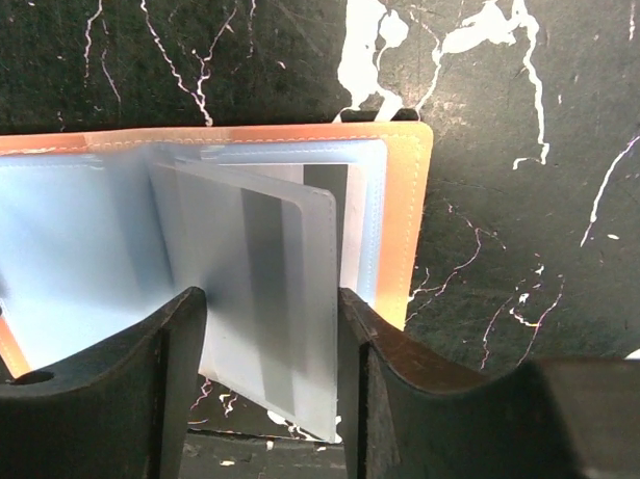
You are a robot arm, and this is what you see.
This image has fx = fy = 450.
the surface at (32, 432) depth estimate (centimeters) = 4.7
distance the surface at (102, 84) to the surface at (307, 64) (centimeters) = 5.8
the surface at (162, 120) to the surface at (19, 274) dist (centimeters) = 7.4
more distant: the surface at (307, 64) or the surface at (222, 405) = surface at (222, 405)
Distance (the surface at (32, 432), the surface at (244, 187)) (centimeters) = 8.9
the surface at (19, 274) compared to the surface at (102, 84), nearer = surface at (102, 84)
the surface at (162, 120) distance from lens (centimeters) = 13.0
